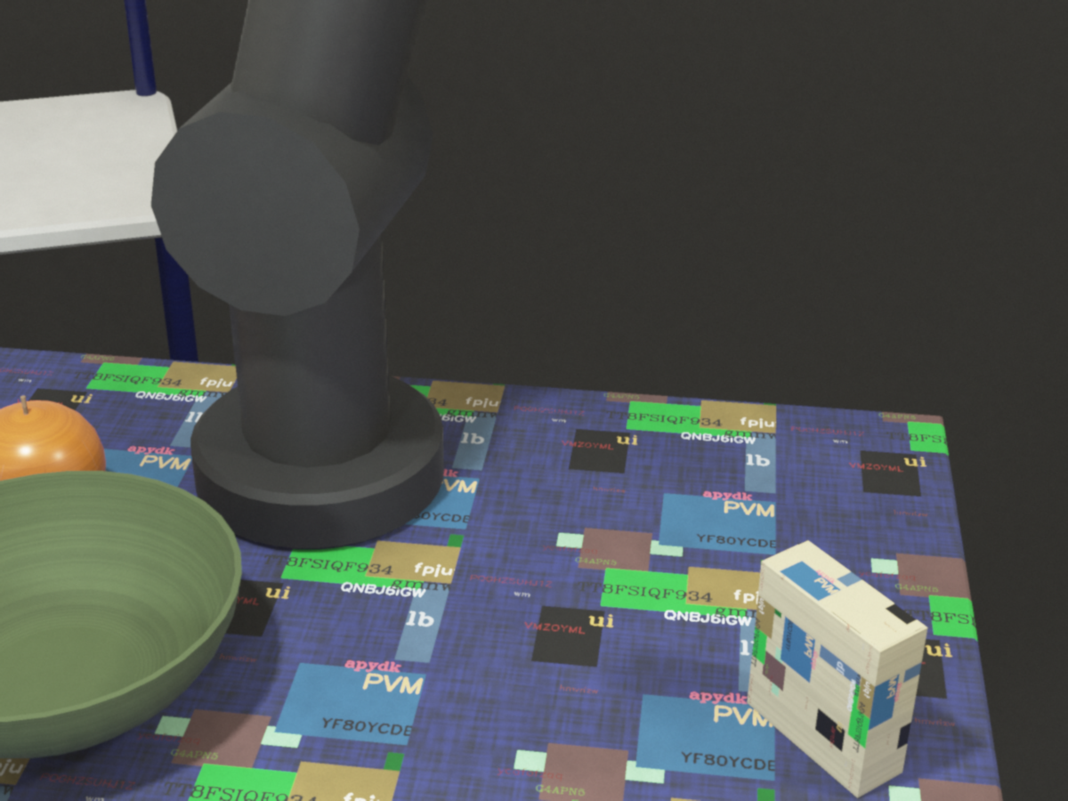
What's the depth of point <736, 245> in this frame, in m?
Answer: Approximately 2.89 m
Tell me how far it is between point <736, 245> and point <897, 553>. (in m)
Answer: Approximately 2.09 m
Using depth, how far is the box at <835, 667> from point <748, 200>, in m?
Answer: Approximately 2.43 m
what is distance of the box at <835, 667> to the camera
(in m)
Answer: Approximately 0.68 m
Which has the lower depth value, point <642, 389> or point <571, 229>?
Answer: Point <642, 389>
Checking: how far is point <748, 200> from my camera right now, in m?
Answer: Approximately 3.05 m
